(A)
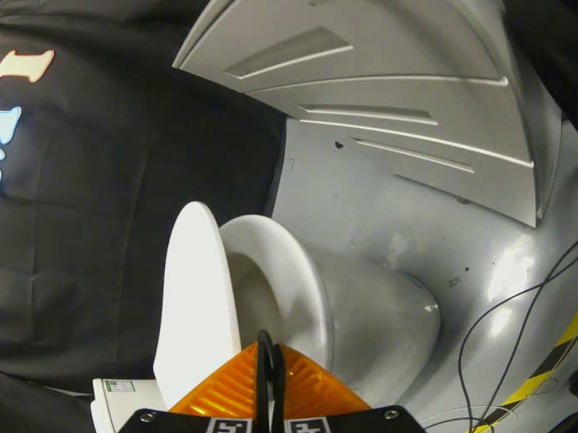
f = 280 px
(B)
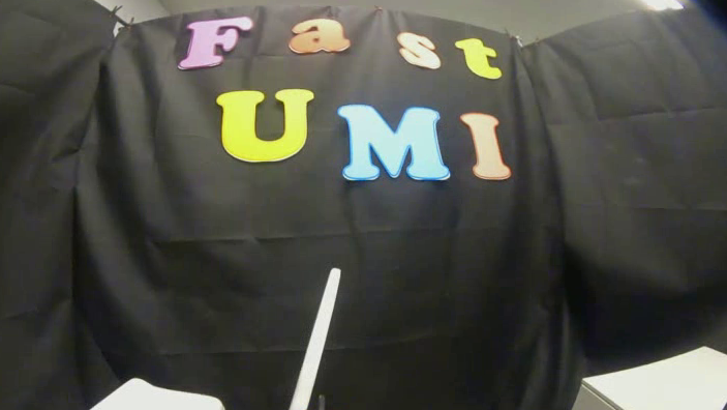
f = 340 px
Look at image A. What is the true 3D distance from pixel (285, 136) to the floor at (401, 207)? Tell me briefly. The distance is about 740 mm.
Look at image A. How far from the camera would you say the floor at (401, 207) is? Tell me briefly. Depth: 614 mm.
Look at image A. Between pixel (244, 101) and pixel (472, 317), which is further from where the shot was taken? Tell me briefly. Pixel (244, 101) is the more distant one.
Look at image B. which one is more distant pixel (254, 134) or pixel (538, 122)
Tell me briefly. That would be pixel (538, 122).
